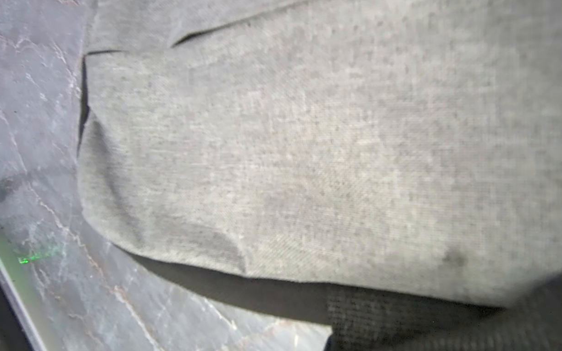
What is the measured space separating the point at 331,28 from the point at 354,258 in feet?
0.21

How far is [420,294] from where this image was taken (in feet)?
0.26

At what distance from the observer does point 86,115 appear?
16.6 centimetres

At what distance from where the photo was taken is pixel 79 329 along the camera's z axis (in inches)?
7.69

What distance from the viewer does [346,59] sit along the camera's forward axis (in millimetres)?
86

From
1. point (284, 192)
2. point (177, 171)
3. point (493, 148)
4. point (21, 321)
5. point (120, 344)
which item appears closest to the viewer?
point (493, 148)

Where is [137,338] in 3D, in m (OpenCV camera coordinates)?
(-0.069, 0.076, 0.168)

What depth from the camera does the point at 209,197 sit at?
117mm

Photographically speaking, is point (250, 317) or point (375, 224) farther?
point (250, 317)

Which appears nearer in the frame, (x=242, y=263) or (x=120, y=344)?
(x=242, y=263)

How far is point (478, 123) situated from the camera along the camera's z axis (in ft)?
0.22

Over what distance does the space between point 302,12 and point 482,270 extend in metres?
0.09

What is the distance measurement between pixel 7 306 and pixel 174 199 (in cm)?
18.5

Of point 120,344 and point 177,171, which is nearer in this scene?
point 177,171

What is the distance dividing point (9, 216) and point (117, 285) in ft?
0.37

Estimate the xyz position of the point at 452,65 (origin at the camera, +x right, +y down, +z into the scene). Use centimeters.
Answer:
(4.3, -2.6, 7.1)

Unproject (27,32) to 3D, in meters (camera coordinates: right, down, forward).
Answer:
(-0.154, -0.083, 0.228)

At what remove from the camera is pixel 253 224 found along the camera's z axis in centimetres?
10.5

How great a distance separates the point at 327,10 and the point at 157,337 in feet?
0.51

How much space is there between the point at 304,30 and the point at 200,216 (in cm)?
7.0

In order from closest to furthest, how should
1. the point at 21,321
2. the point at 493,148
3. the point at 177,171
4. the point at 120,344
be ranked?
the point at 493,148
the point at 177,171
the point at 120,344
the point at 21,321

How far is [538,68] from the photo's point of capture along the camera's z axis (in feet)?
0.21

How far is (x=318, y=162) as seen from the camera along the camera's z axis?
90 millimetres
